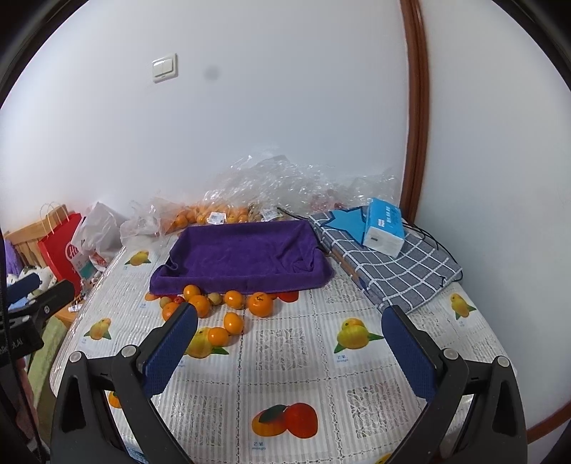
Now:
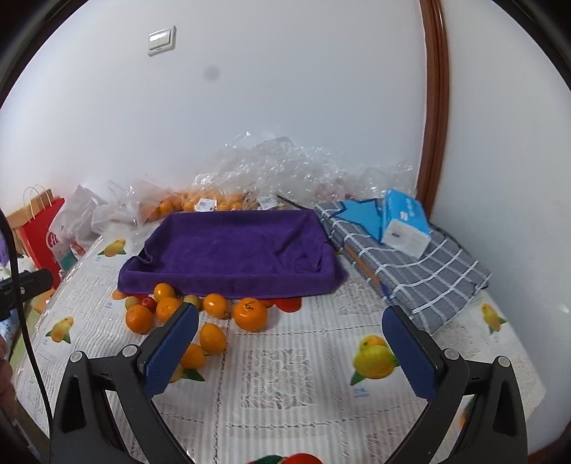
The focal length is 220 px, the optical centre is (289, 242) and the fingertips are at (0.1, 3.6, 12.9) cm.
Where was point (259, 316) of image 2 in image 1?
[267, 305]
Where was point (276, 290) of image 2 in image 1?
[279, 286]
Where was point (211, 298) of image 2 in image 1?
[230, 294]
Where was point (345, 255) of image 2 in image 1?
[333, 257]
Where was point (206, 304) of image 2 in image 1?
[226, 299]
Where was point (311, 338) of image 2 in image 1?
[306, 320]
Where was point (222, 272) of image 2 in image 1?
[236, 274]
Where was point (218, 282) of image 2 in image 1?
[234, 282]
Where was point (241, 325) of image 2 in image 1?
[254, 313]
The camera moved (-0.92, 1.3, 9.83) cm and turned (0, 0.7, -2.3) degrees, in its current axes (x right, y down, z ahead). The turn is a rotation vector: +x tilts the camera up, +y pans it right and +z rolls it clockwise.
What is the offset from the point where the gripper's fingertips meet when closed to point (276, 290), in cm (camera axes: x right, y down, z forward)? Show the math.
Same point in image 1: (279, 286)
Lens distortion: small
Without the rotation = (279, 286) rotated by (0, -0.7, 2.3) degrees = (275, 286)
Shift in y = 286 - 290 = -4 px, too small to triangulate
Depth by eye ≈ 29.9 cm
Right of the camera = (x - centre x) * depth / focal length = (276 - 289) * 29.9 / 220 = -1.8 cm
Down from the camera = (y - centre y) * depth / focal length = (290 - 242) * 29.9 / 220 = 6.5 cm
From the fingertips = (right, down, depth) - fingertips = (-1.8, 6.5, 29.9) - (0.1, 3.6, 12.9) = (-1.9, 2.9, 17.0) cm
Would closing now pinch that exact spot? no
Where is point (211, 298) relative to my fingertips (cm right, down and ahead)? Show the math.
Same point in image 1: (230, 294)
Lens distortion: too large to triangulate
Depth by eye ≈ 26.7 cm
Right of the camera ≈ -10.1 cm
Down from the camera ≈ 7.2 cm
From the fingertips = (right, down, depth) - fingertips = (-10.1, 7.2, 26.7) - (0.1, 3.6, 12.9) = (-10.2, 3.6, 13.8) cm
Would closing now pinch that exact spot? no
